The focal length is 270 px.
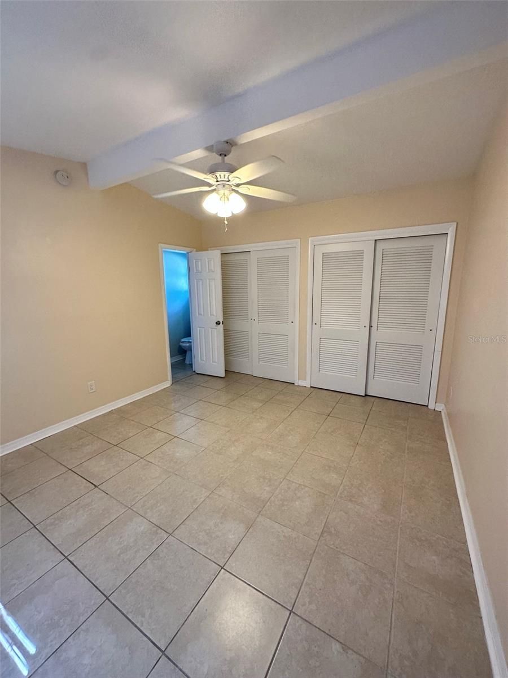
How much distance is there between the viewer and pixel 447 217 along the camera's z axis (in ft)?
8.82

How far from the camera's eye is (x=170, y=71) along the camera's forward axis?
1.51 m

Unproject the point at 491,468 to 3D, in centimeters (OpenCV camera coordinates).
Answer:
(115, 63, 130)

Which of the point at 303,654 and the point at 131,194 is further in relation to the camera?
the point at 131,194

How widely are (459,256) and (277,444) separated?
258 centimetres

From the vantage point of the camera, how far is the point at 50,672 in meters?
1.02

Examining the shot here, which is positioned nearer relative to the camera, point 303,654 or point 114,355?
point 303,654

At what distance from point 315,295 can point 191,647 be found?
10.6ft

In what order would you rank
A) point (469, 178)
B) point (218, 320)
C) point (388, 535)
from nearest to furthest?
point (388, 535)
point (469, 178)
point (218, 320)

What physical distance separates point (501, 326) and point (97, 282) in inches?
135

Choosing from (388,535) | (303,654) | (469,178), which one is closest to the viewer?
(303,654)

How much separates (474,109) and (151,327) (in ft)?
11.9

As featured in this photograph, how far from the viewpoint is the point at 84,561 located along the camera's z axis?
4.70 feet

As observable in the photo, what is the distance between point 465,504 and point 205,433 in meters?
2.05

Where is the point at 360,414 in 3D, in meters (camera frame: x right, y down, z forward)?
(1.18, 0.84, 2.98)

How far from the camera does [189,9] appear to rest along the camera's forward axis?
46.6 inches

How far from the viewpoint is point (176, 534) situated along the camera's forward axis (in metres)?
1.58

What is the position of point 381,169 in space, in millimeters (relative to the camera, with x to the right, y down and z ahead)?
(1170, -1552, 2461)

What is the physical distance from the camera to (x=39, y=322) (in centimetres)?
254

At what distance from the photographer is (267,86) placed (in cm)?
160

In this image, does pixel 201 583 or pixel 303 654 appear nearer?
pixel 303 654

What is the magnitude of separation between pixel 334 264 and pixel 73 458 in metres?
3.38

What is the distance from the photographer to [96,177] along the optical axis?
105 inches
